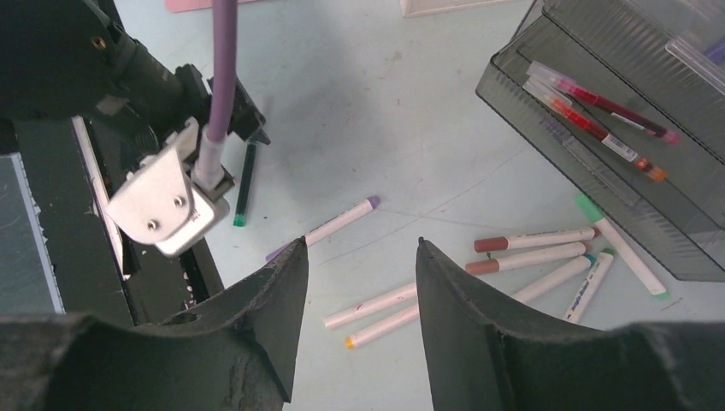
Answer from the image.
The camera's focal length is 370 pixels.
Which horizontal direction in the image must a gripper holding the plain white marker at <376, 304> go to deliver it to the teal-capped marker at <610, 235>, right or left?
Answer: Right.
Would the teal-capped marker at <610, 235> survive a crop that discards everything to the right of the gripper?
Answer: No.
